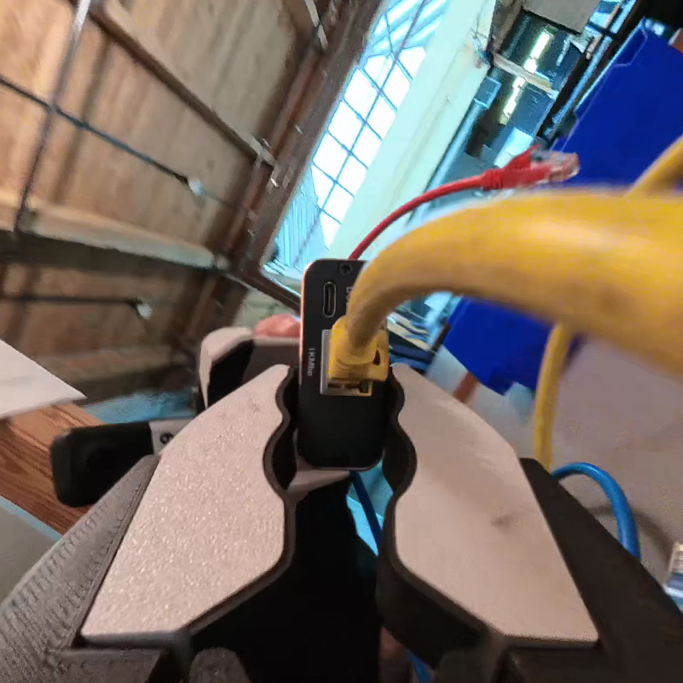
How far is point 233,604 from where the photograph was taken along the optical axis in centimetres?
6.2

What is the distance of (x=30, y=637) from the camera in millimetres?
58

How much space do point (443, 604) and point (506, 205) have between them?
2.04 inches

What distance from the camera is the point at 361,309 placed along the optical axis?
8.6 centimetres

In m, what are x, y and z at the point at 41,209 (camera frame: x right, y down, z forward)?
(-1.847, -0.782, 3.061)

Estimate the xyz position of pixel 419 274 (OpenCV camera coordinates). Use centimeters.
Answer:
(1.0, -0.8, 6.2)

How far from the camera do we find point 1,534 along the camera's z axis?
9.833 ft

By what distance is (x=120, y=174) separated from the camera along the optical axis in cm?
390.9

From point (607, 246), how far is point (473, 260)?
1.4cm

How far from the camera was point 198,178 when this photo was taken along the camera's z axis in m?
4.905

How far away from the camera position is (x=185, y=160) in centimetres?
457.8

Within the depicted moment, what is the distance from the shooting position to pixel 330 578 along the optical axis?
0.270 meters

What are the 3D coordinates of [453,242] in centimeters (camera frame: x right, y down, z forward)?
(1.2, -1.0, 5.5)

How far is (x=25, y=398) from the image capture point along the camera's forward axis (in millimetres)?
1011
